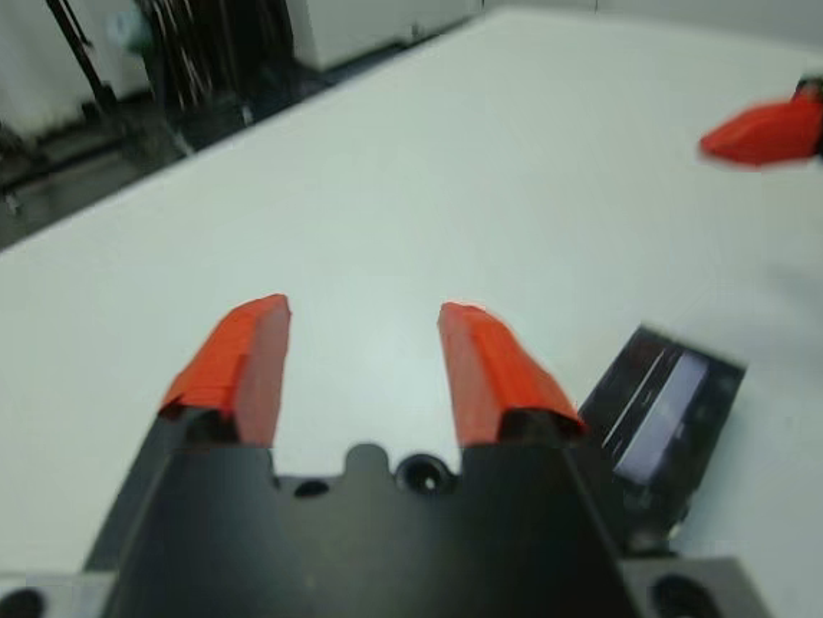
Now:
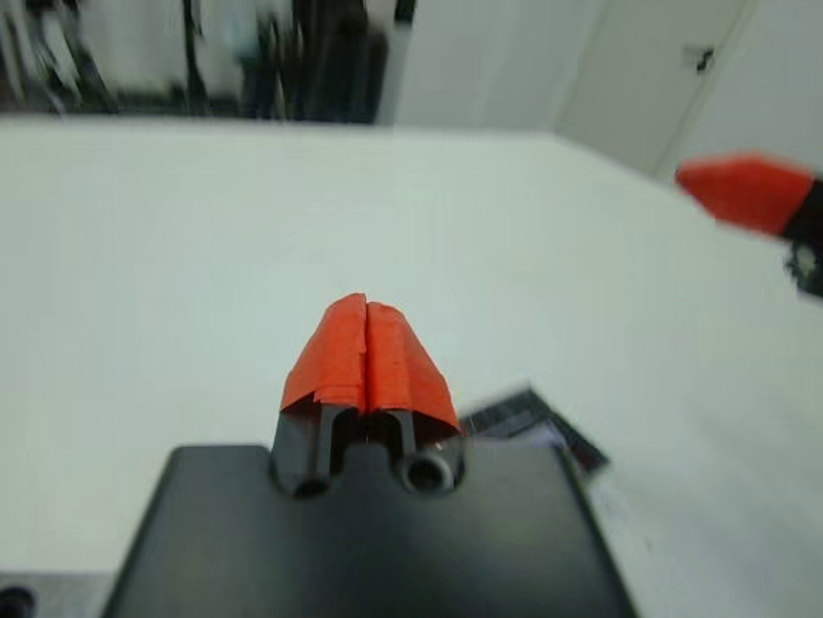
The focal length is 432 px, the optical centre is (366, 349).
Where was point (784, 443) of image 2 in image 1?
out of view
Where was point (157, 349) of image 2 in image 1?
[296, 424]
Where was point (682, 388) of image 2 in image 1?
[758, 248]
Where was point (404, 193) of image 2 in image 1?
[399, 147]
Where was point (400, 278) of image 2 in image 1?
[449, 249]
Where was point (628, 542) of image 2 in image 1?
[777, 429]
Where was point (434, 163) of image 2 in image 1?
[407, 95]
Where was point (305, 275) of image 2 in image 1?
[366, 287]
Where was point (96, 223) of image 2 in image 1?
[161, 320]
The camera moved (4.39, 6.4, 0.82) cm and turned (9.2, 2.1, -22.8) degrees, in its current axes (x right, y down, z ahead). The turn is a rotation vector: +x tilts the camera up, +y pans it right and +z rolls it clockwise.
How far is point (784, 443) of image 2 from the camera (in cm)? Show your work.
Same point in image 1: out of view, so can't triangulate
Estimated depth ≈ 29.7 cm
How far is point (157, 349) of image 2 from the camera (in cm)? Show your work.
Same point in image 1: (296, 424)
Lens distortion: small
Corrected for the turn = (296, 424) rotated by (-9.2, -2.1, 22.8) degrees = (238, 459)
Parallax in y = 459 − 349 = 110 px
Pixels from centre = 459 − 349 = 110 px
Depth = (focal length × move down − pixels from centre × move ahead) / parallax = (432 × 6.4 − 110 × 0.82) / 110 = (2764.8 − 90.2) / 110 = 2674.6 / 110 = 24.3 cm
